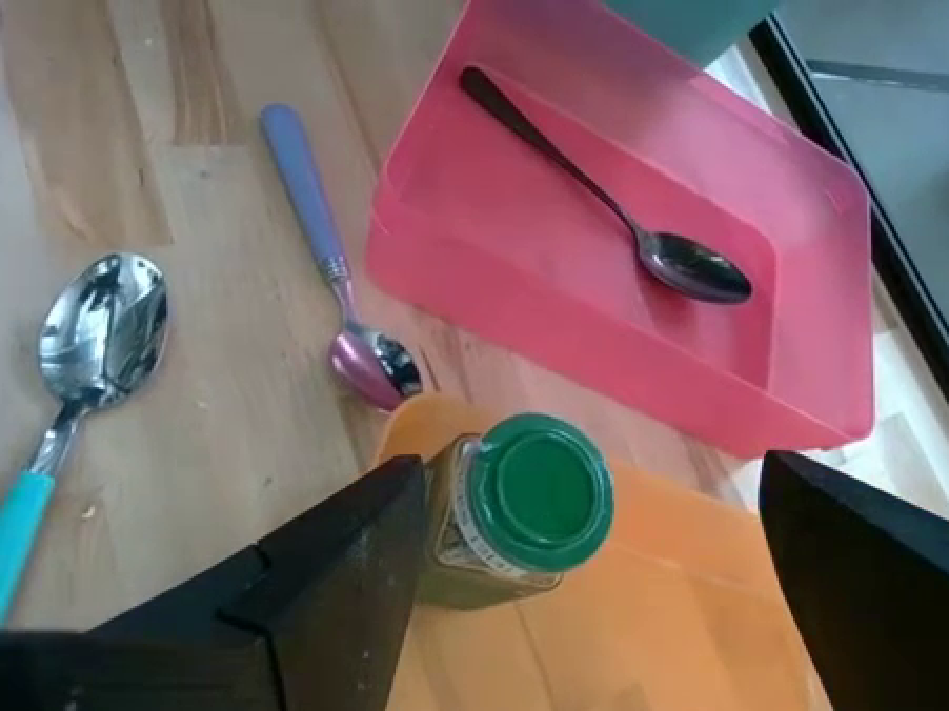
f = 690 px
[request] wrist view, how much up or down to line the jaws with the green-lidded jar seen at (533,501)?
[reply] Offset is 0.041 m down.
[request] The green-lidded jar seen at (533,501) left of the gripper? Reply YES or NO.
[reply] YES
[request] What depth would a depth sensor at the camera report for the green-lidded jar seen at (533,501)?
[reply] Its depth is about 0.185 m.
